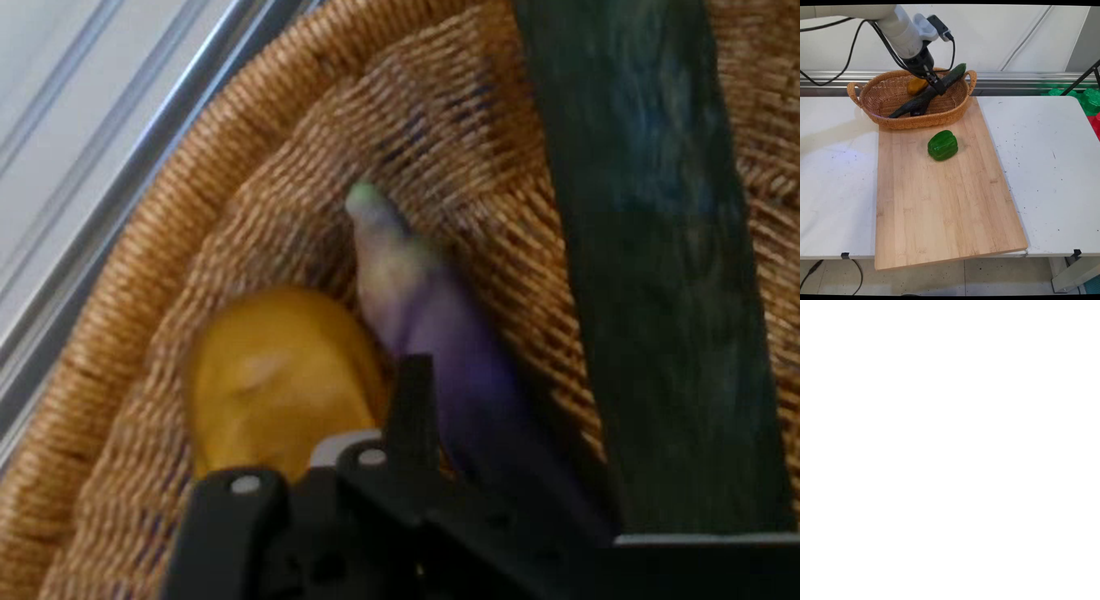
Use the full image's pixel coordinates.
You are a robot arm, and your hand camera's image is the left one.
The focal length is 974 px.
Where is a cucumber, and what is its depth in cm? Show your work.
Position in the image: (635, 181)
Edges: (556, 194), (732, 158)
Size in the image = sqrt((732 - 556)^2 + (194 - 158)^2) = 180 px
Physical size: about 3.5 cm
Distance = focal length * physical size / size in the image = 974 * 3.5 / 180 = 18.9 cm
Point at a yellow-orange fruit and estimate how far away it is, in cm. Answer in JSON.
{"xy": [280, 376], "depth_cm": 23.7}
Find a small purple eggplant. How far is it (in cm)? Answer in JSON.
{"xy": [435, 327], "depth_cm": 25.8}
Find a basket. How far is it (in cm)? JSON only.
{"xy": [192, 181], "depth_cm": 24.7}
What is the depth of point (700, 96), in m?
0.189
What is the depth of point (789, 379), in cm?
27.1
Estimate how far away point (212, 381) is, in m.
0.238
